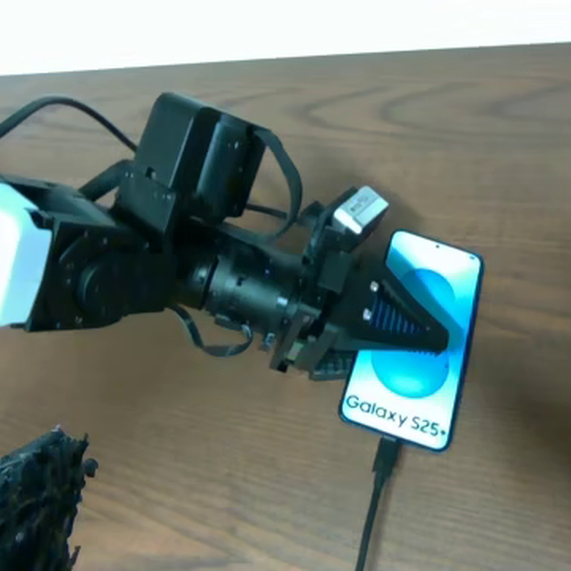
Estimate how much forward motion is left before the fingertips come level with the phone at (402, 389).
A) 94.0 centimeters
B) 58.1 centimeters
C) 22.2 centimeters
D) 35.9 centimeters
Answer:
C
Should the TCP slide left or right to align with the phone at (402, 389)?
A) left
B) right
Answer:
B
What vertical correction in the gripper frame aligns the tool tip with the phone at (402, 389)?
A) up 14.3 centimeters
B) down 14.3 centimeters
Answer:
B
